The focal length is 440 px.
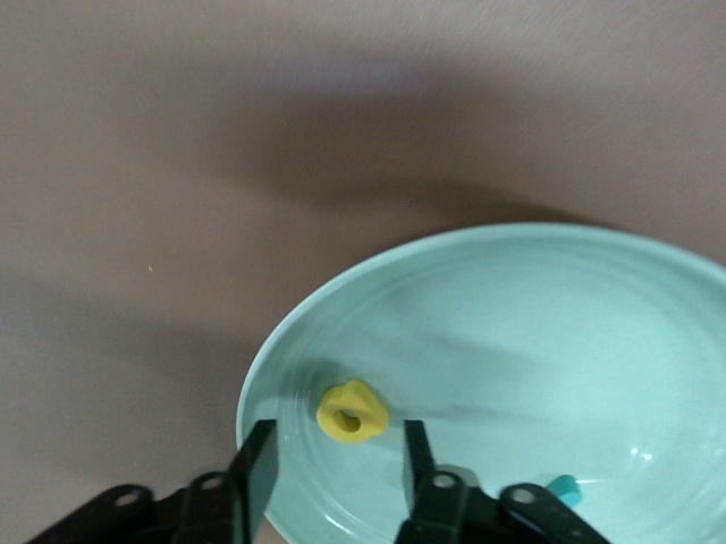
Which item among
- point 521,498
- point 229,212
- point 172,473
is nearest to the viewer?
point 521,498

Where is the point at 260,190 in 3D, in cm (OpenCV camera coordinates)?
(-3.5, -2.8, 14.3)

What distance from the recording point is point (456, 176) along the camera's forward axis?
5.25 inches

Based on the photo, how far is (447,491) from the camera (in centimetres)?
11.1

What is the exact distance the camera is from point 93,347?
0.602 ft

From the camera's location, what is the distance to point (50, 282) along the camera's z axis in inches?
6.71

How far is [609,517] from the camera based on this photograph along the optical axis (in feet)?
0.610

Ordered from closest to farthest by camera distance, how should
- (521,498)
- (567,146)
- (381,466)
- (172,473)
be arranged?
(521,498) < (567,146) < (381,466) < (172,473)

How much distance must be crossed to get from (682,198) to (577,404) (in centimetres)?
8.1

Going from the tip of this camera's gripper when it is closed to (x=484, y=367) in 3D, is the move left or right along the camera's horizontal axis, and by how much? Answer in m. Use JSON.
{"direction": "right", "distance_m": 0.054}

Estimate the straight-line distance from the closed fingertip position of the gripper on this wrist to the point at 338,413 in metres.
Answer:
0.013

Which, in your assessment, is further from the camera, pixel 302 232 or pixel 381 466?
pixel 381 466

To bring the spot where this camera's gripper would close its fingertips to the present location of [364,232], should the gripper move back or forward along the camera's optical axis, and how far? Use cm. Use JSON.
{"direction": "back", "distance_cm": 1.9}

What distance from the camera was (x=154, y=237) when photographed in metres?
0.156

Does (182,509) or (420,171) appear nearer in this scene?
(182,509)

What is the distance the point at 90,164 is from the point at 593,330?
0.179 m

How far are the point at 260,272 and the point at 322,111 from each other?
60 millimetres

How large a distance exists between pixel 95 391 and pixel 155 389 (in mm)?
30

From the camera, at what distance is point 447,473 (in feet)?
0.383

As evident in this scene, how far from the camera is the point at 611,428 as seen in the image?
168mm

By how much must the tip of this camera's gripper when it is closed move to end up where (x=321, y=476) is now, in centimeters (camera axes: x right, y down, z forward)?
(-0.9, 2.5, 2.7)

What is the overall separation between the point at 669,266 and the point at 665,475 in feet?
0.332

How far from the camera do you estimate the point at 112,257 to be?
0.162 metres

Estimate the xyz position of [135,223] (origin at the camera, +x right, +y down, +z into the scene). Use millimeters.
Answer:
(-81, -19, 154)

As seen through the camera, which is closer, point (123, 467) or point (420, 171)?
point (420, 171)

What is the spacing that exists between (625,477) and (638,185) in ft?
0.399

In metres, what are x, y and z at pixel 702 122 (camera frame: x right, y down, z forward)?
(0.092, -0.042, 0.119)
